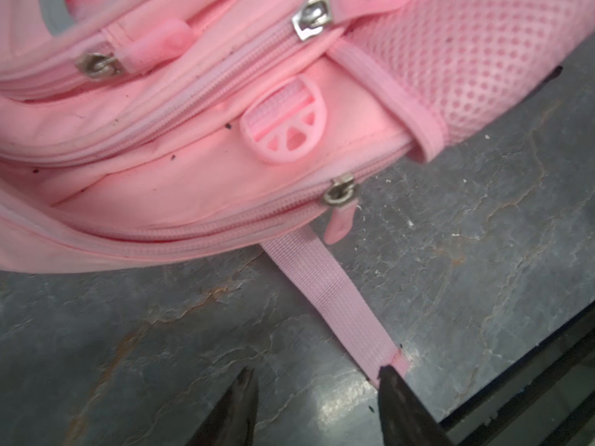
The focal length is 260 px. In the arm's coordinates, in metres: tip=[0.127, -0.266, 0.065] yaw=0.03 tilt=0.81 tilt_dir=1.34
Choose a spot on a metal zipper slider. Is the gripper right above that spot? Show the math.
Metal zipper slider: at (338, 193)
Going straight down, the gripper lands at: (290, 355)
Error right in the picture ≈ -0.001 m
Error up in the picture ≈ 0.055 m
Picture right, in the arm's axes = (cos(yaw), sin(yaw)) = (cos(0.03), sin(0.03)) = (1.000, 0.030)
Picture up, in the arm's axes = (-sin(yaw), cos(yaw)) = (-0.030, 1.000)
Move = error right × picture right + error up × picture up = -0.001 × (1.000, 0.030) + 0.055 × (-0.030, 1.000) = (-0.003, 0.055) m
Goal = tip + move = (0.127, -0.266) + (-0.003, 0.055) = (0.124, -0.211) m
Length of the move = √((-0.003)² + 0.055²) = 0.055 m
Lined up (within 0.02 m)? 0.055 ≥ 0.02, so no
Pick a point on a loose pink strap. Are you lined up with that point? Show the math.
Loose pink strap: at (329, 293)
Going straight down, the gripper lands at: (290, 355)
Error right in the picture ≈ 0.021 m
Error up in the picture ≈ 0.034 m
Picture right, in the arm's axes = (cos(yaw), sin(yaw)) = (cos(0.03), sin(0.03)) = (1.000, 0.030)
Picture up, in the arm's axes = (-sin(yaw), cos(yaw)) = (-0.030, 1.000)
Move = error right × picture right + error up × picture up = 0.021 × (1.000, 0.030) + 0.034 × (-0.030, 1.000) = (0.020, 0.035) m
Goal = tip + move = (0.127, -0.266) + (0.020, 0.035) = (0.147, -0.231) m
Length of the move = √(0.020² + 0.035²) = 0.040 m
Lined up (within 0.02 m)? 0.040 ≥ 0.02, so no
